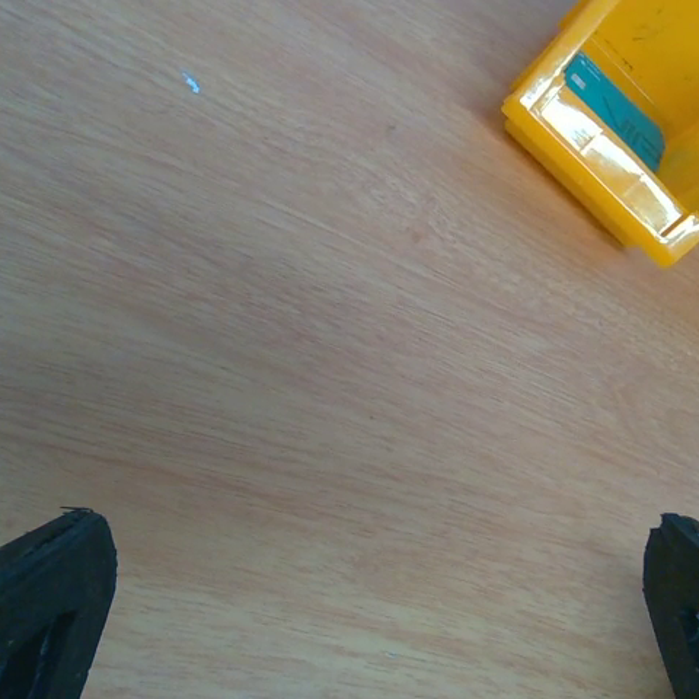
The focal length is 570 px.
- Can you tell me how I should move the hand, sideways, vertically and forward or back, to get to the yellow bin at pixel (695, 72)?
(1) 0.202 m left, 0.072 m down, 0.341 m forward
(2) 0.202 m right, 0.072 m down, 0.341 m forward
(3) 0.202 m left, 0.072 m up, 0.341 m forward
(4) 0.202 m right, 0.072 m up, 0.341 m forward
- 4
- Can you tell me how I should move the hand, sideways, vertically and forward or back, to get to the thin credit card at pixel (591, 86)?
(1) 0.131 m left, 0.063 m up, 0.325 m forward
(2) 0.131 m right, 0.063 m down, 0.325 m forward
(3) 0.131 m left, 0.063 m down, 0.325 m forward
(4) 0.131 m right, 0.063 m up, 0.325 m forward
- 4
